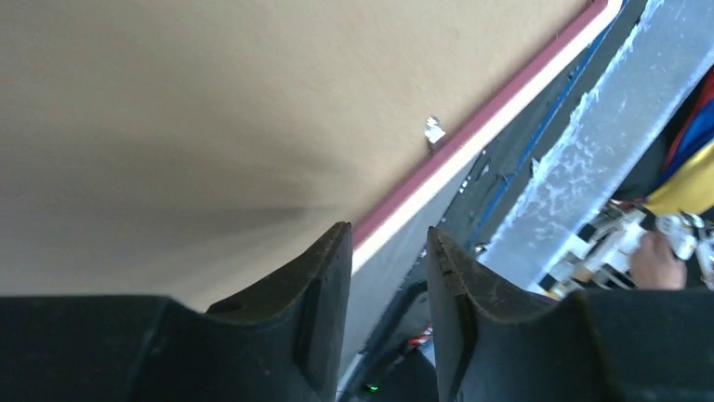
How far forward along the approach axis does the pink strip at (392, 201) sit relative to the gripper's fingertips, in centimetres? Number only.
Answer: 4
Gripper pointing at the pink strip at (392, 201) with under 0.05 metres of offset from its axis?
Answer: Yes
